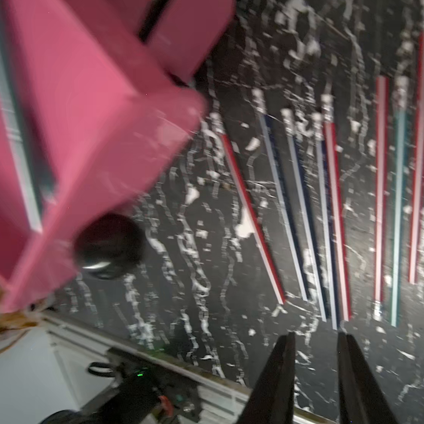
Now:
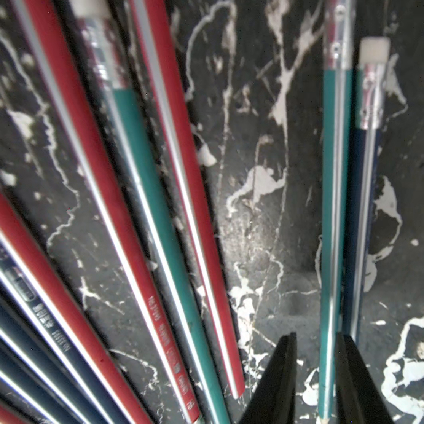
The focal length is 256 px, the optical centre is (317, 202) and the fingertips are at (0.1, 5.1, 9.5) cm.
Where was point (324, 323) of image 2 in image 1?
out of view
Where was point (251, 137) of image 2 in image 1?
out of view
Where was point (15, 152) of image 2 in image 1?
[346, 137]
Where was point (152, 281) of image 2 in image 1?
[383, 201]
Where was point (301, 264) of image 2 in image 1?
out of view
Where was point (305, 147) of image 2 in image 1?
out of view
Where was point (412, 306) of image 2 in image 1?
out of view
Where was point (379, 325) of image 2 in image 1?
out of view
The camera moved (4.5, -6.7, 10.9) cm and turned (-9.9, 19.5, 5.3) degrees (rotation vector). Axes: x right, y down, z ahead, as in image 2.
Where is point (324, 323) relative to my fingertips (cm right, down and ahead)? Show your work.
Match in image 1: out of view, so can't triangulate
Depth by eye ~ 10.1 cm
Right of the camera ~ 0.3 cm
Down from the camera ~ 4.4 cm
From the fingertips = (right, down, depth) - fingertips = (0.3, 4.4, 10.1) - (0.1, 5.1, 9.5) = (0.2, -0.7, 0.6) cm
Is that point where the fingertips would close? maybe
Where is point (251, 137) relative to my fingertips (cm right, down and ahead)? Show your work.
Match in image 1: out of view, so can't triangulate
Depth by eye ~ 7.7 cm
Right of the camera ~ -1.9 cm
Down from the camera ~ -1.8 cm
From the fingertips = (right, down, depth) - fingertips = (-1.9, -1.8, 7.7) - (0.1, 5.1, 9.5) = (-2.0, -6.9, -1.8) cm
Is that point where the fingertips would close? no
